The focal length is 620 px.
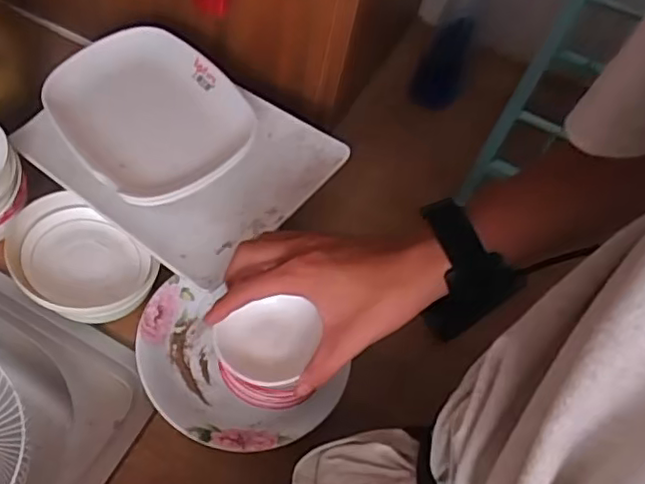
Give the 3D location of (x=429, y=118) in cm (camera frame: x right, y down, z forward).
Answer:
(11.7, -14.2, 81.5)

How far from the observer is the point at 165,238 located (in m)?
0.552

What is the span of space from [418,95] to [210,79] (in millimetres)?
298

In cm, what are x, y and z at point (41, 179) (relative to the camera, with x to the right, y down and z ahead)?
(-28.7, -6.6, 60.1)

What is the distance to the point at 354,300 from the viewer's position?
1.417 feet

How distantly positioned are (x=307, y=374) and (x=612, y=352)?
23.4 cm

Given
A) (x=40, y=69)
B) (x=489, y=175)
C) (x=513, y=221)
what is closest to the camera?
(x=513, y=221)

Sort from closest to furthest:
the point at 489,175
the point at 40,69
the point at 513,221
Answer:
the point at 513,221 < the point at 489,175 < the point at 40,69

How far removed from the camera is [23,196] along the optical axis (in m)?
0.579

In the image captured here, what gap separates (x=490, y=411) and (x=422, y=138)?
1.614ft

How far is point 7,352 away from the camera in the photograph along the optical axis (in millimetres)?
661

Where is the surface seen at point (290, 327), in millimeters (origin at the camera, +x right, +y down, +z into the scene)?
(-28, 70, 499)

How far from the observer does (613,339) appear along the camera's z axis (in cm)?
25.5

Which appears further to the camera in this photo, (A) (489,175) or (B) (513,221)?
(A) (489,175)

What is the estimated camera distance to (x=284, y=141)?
0.623m

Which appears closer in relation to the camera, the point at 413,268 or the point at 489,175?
the point at 413,268

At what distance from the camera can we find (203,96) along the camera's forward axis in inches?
23.64

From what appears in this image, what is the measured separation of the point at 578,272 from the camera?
1.236 ft

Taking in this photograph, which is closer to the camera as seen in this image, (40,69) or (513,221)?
(513,221)

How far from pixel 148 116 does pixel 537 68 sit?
1.151ft

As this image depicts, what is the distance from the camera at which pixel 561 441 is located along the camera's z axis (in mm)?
279

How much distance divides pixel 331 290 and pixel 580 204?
0.154m
